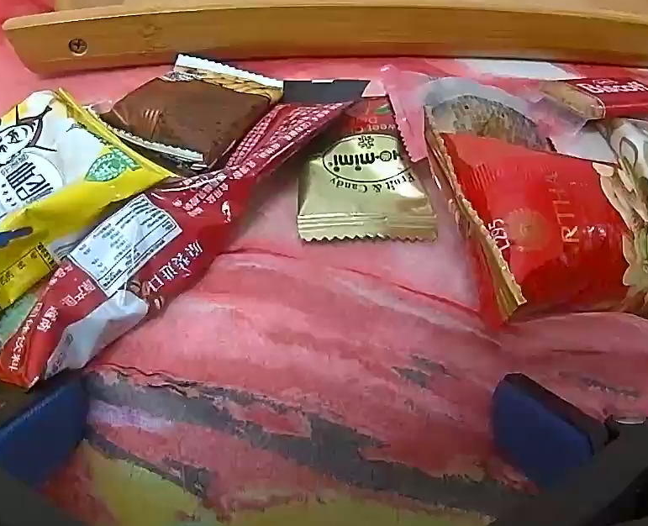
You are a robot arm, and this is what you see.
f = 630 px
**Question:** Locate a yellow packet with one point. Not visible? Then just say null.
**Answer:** 20,214

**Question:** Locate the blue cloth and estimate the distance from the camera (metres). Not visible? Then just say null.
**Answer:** null

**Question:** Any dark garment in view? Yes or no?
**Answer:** no

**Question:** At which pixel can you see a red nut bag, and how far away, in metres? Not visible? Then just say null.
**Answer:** 550,231, 0.14 m

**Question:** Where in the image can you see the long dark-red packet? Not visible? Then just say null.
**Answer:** 163,248

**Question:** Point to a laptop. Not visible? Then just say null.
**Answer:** null

